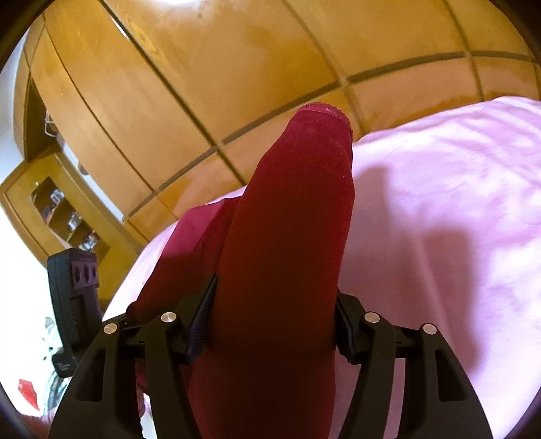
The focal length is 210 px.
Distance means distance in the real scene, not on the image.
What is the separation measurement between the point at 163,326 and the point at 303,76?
0.532 meters

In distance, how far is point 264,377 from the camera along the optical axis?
0.073 meters

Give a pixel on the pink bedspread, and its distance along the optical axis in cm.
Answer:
(439, 219), 17.9 cm

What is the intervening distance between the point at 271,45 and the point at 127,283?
0.872 meters

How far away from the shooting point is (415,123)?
0.331 metres

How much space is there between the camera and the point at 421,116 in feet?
1.224

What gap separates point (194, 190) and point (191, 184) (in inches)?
1.05

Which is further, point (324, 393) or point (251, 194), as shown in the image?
point (251, 194)

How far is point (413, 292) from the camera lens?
0.494 feet

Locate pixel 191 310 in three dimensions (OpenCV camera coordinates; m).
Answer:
(-0.034, 0.037, 0.080)

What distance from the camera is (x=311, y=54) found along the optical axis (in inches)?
13.99

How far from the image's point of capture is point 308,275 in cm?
9.1

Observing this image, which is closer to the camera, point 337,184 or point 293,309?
point 293,309

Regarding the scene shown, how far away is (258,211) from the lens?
4.36 inches

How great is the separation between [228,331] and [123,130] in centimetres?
84.3

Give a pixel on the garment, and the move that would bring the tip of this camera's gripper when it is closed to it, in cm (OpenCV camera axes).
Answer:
[297,209], offset (1.3, -4.5, -2.4)

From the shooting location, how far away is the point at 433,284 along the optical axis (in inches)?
5.56

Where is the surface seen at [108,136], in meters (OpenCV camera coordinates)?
(-0.669, -0.369, 0.614)

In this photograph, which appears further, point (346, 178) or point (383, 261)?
point (383, 261)
